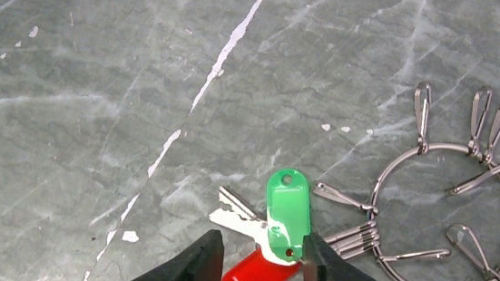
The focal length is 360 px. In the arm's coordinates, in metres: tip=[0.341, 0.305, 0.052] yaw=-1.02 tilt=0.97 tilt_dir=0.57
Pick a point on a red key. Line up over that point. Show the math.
Red key: at (256, 276)
Where the gripper would land: (271, 234)
Error right in the picture ≈ -0.009 m
Error up in the picture ≈ -0.022 m
Picture right, in the arm's axes = (cos(yaw), sin(yaw)) = (cos(-1.02), sin(-1.02)) = (0.523, -0.852)
Picture up, in the arm's axes = (-sin(yaw), cos(yaw)) = (0.852, 0.523)
Move = error right * picture right + error up * picture up = -0.009 * (0.523, -0.852) + (-0.022) * (0.852, 0.523) = (-0.023, -0.004) m
Goal = tip + move = (0.341, 0.305) + (-0.023, -0.004) = (0.318, 0.301) m
Length of the move = sqrt((-0.023)^2 + (-0.004)^2) = 0.023 m
Already lined up (within 0.02 m)? 0.023 >= 0.02, so no
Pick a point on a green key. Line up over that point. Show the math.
Green key: at (289, 190)
Where the gripper would land: (271, 234)
Error right in the picture ≈ 0.008 m
Error up in the picture ≈ 0.022 m
Picture right, in the arm's axes = (cos(yaw), sin(yaw)) = (cos(-1.02), sin(-1.02)) = (0.523, -0.852)
Picture up, in the arm's axes = (-sin(yaw), cos(yaw)) = (0.852, 0.523)
Move = error right * picture right + error up * picture up = 0.008 * (0.523, -0.852) + 0.022 * (0.852, 0.523) = (0.023, 0.005) m
Goal = tip + move = (0.341, 0.305) + (0.023, 0.005) = (0.364, 0.310) m
Length of the move = sqrt(0.023^2 + 0.005^2) = 0.024 m
Already lined up (within 0.02 m)? 0.024 >= 0.02, so no
